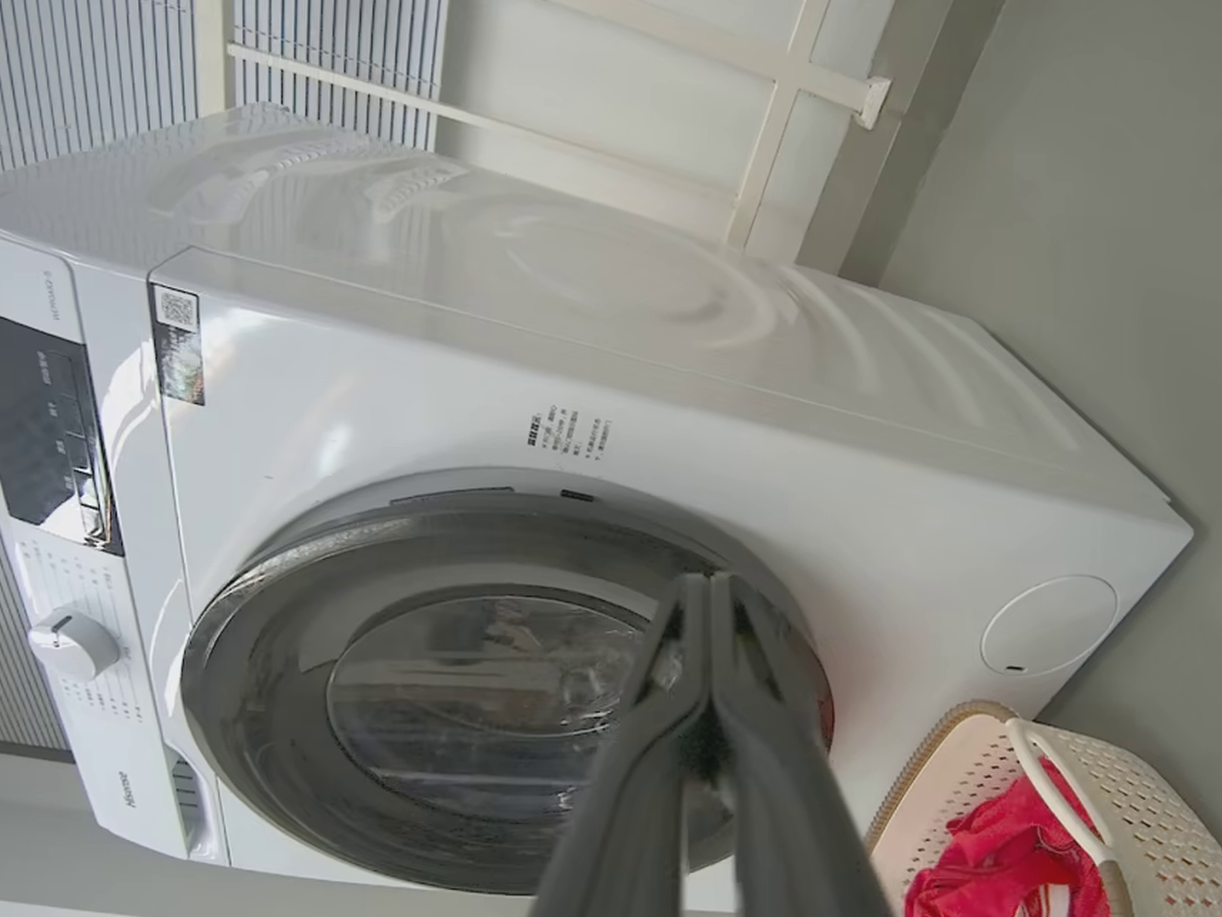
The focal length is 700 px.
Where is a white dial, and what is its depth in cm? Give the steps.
Location: (72, 642)
Endpoints: (50, 611), (98, 673)
Size in the image = √((98 − 50)² + (673 − 611)²) = 78 px
Real size ≈ 5.6 cm
Distance from the camera = focal length × real size / size in the image = 700 × 5.6 / 78 = 50.3 cm
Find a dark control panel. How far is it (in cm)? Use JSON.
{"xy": [39, 420], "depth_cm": 41.9}
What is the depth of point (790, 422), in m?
0.46
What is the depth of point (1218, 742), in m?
0.50
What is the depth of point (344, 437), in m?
0.43
